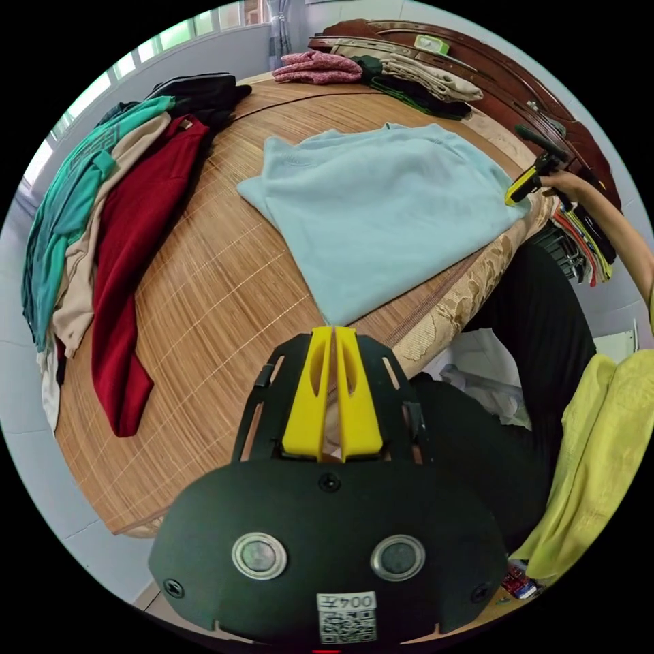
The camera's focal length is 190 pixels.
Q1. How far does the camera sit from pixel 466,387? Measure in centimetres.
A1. 61.0

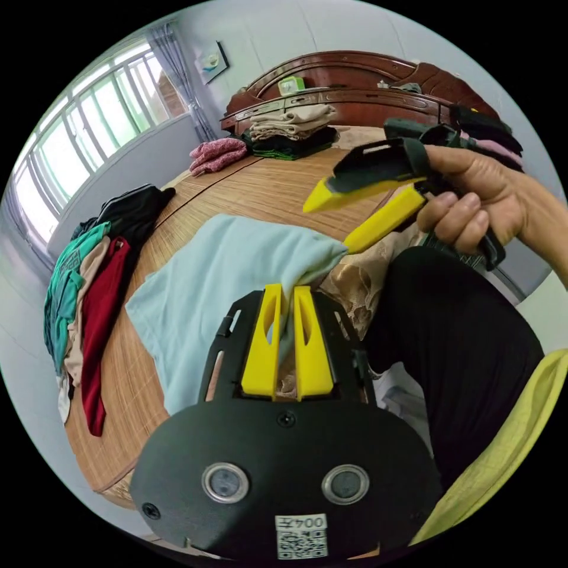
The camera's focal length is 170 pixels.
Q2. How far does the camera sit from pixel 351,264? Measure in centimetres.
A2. 27.2

